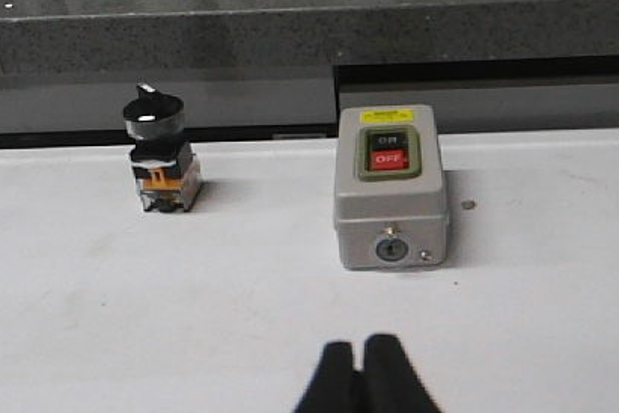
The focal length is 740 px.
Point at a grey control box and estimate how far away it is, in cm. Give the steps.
Position in the image: (389, 178)
Edges: (335, 189), (445, 185)
Size in the image = √((445 - 335)² + (189 - 185)²) = 110 px
Actual size ≈ 5.5 cm
Distance from the camera = focal length × actual size / size in the image = 740 × 5.5 / 110 = 37.0 cm
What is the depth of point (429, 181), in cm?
37.3
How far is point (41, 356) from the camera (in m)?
0.355
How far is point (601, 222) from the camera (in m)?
0.418
